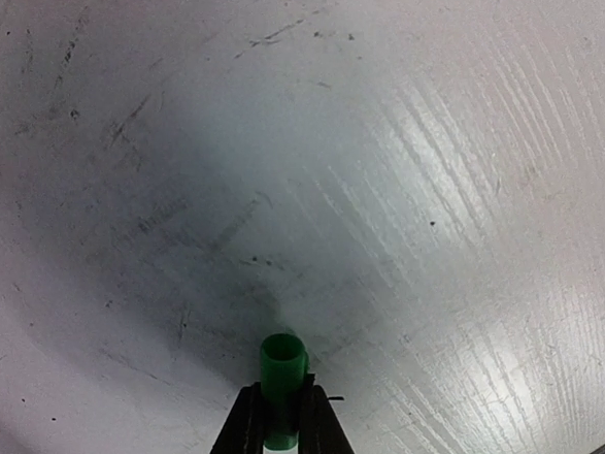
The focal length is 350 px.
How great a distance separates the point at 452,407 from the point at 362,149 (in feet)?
0.304

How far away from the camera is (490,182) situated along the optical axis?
7.0 centimetres

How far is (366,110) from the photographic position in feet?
0.215

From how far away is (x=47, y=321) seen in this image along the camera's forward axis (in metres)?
0.095

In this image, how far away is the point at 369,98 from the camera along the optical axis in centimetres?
6.4

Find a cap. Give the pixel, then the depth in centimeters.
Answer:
[282, 370], 7.6 centimeters

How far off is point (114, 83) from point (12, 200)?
1.98 inches

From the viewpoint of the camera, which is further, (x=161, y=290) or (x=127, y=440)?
(x=127, y=440)

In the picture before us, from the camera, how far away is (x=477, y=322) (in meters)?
0.086

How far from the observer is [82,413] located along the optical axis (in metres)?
0.118

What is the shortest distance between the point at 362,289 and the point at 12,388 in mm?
174

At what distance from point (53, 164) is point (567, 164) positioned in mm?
126

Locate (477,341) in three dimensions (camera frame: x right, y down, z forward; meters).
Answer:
(0.050, 0.033, 0.089)

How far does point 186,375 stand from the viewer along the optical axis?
0.099m

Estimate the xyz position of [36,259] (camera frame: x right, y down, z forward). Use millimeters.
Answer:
(-80, 10, 84)

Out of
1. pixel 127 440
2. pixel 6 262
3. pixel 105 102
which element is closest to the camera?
pixel 105 102

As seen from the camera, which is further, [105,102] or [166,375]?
[166,375]

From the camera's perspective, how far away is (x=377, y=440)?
11.0 cm
